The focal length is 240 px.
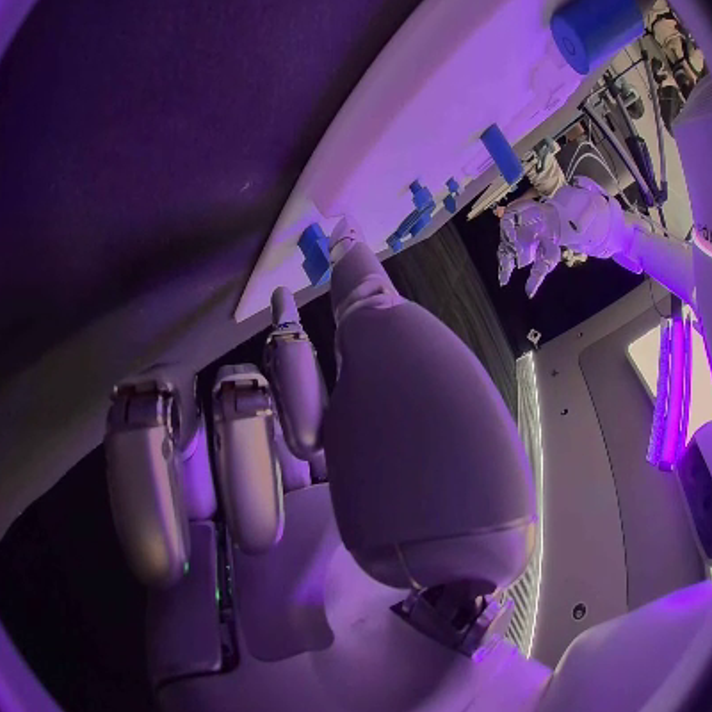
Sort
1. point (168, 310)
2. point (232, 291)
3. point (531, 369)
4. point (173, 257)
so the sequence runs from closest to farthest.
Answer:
point (173, 257)
point (168, 310)
point (232, 291)
point (531, 369)

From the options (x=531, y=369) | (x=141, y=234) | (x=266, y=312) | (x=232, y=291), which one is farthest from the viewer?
(x=531, y=369)

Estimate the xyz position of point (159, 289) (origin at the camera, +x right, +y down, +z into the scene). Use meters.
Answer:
(-0.090, -0.024, 0.086)

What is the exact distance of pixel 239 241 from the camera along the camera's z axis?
108 millimetres

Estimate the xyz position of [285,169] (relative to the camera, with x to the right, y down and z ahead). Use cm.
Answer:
(-3.0, -6.4, 8.9)

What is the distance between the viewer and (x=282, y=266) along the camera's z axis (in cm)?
15.8

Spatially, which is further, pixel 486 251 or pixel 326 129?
pixel 486 251

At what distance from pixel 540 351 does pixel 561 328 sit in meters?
0.355

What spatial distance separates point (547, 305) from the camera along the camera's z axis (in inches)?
89.29

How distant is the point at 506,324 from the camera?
259.8cm

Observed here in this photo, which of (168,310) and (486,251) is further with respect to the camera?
(486,251)

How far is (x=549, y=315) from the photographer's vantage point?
229.7 cm

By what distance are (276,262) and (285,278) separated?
38 mm

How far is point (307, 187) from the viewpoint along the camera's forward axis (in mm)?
98

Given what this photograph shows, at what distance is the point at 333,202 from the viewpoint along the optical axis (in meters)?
0.096

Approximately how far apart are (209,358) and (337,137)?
0.212 meters

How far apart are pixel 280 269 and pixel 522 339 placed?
10.464ft

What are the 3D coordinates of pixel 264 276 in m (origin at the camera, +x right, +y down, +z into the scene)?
(-0.062, -0.043, 0.153)

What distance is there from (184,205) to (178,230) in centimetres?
1.1

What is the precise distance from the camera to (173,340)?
0.439ft

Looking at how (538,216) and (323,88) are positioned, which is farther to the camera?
(538,216)

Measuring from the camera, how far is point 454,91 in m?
0.071

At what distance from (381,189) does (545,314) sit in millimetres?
3138
